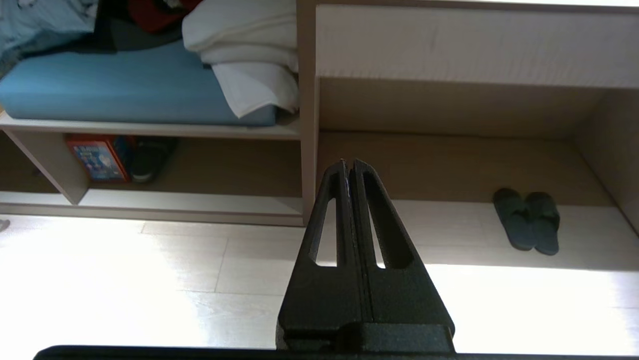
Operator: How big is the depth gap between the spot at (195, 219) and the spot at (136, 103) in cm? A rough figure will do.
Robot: 33 centimeters.
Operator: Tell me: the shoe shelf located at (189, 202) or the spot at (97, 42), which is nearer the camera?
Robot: The spot at (97, 42).
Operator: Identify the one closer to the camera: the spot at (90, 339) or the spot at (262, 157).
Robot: The spot at (90, 339).
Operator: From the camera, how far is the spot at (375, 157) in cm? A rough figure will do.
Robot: 136 centimeters.
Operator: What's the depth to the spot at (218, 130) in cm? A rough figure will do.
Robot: 82 centimeters.
